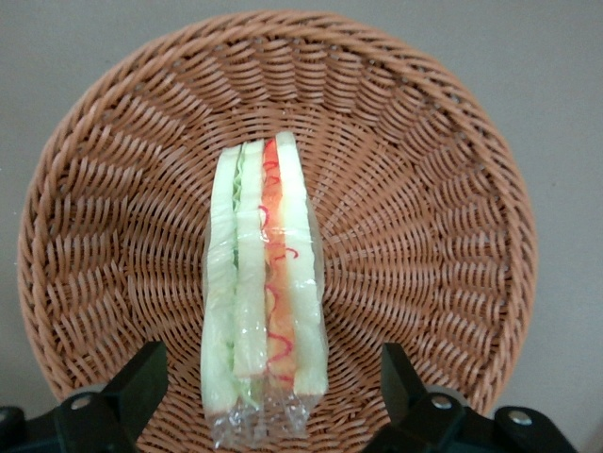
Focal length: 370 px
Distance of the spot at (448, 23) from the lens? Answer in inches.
About 9.8in.
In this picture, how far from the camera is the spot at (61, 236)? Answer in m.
About 0.211m.
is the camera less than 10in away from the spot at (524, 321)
Yes.
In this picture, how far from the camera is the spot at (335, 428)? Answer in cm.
About 25.0cm.
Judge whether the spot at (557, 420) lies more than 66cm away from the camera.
No.
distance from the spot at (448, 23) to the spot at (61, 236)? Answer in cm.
About 28.3cm.
